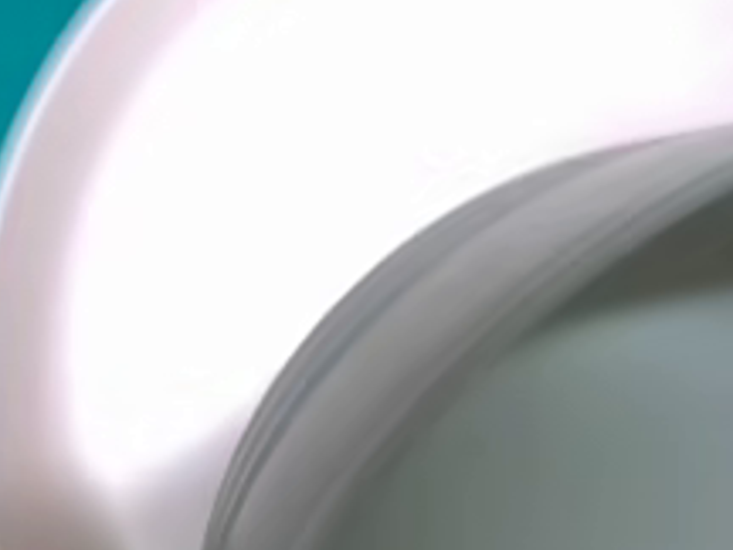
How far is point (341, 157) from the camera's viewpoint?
169 millimetres

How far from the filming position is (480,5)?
0.584 ft

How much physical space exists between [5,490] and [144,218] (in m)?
0.04

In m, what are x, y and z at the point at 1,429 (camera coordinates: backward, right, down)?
(-0.145, -0.050, 0.021)

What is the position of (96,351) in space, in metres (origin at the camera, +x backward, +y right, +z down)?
(-0.154, -0.039, 0.011)

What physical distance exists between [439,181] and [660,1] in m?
0.05

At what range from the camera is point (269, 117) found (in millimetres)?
169

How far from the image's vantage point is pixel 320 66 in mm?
172

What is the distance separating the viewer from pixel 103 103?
6.41 inches

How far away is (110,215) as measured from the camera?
0.16 m

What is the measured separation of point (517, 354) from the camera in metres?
0.12

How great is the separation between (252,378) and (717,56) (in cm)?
8.8

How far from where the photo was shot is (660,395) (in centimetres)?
12.1

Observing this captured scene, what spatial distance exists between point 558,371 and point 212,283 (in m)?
0.06

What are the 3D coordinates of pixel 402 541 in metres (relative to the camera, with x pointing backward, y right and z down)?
(-0.116, 0.003, 0.028)

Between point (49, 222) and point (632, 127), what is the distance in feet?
0.29

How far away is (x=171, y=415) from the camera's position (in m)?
0.15

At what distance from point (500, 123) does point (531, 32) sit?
0.053 ft
